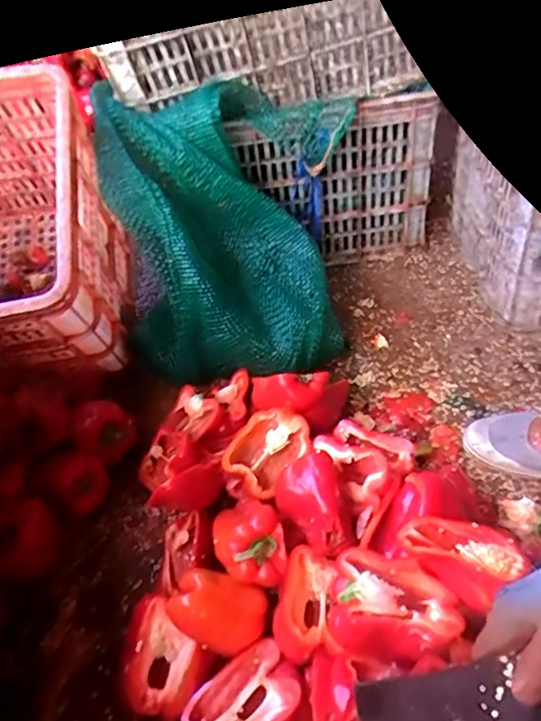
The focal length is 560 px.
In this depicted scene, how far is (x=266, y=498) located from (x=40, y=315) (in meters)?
0.335

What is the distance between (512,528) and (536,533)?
28 mm

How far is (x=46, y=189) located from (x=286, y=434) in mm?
672

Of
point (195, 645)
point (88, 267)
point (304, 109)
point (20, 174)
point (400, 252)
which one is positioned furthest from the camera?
point (400, 252)

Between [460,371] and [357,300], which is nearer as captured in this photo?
[460,371]

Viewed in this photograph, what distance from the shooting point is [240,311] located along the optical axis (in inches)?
31.01

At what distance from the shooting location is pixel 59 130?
2.285 ft

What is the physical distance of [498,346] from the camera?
0.848 meters

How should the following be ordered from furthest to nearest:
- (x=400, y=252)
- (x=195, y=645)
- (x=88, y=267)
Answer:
(x=400, y=252) → (x=88, y=267) → (x=195, y=645)

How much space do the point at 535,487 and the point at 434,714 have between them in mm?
344

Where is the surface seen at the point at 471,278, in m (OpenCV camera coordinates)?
(0.342, -0.139, 0.960)

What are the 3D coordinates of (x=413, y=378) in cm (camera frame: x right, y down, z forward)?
(20.8, 2.7, 81.8)

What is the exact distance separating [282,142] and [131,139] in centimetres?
22.4

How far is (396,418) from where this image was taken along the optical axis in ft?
2.515

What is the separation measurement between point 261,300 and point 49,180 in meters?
0.472

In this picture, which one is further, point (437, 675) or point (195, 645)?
point (195, 645)

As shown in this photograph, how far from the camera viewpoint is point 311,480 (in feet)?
1.854

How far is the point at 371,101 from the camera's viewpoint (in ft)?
2.682

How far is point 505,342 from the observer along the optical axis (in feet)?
2.792

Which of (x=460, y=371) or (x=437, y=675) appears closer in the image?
(x=437, y=675)

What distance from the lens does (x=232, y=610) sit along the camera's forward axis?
0.534 m

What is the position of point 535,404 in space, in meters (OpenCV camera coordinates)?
(0.355, 0.059, 0.754)

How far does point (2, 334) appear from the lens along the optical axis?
689mm
